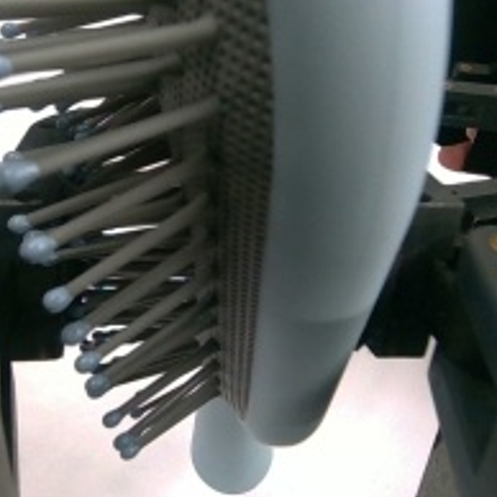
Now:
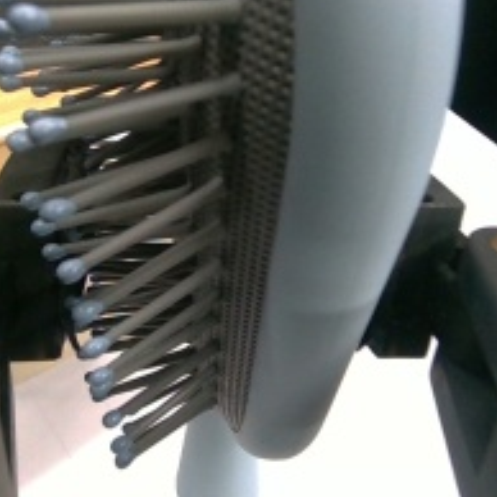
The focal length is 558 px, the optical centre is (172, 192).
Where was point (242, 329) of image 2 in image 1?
on the gripper
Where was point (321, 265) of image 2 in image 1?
moved
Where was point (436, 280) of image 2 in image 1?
on the gripper
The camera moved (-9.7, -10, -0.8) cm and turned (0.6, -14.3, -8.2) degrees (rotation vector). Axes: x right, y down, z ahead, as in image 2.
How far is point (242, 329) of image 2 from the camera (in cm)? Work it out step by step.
In image 1: it moves with the camera, so can't triangulate
Depth by eye ~ 8.1 cm
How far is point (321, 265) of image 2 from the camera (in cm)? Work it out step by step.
In image 1: it moved, so can't triangulate
Depth by eye ~ 6.7 cm
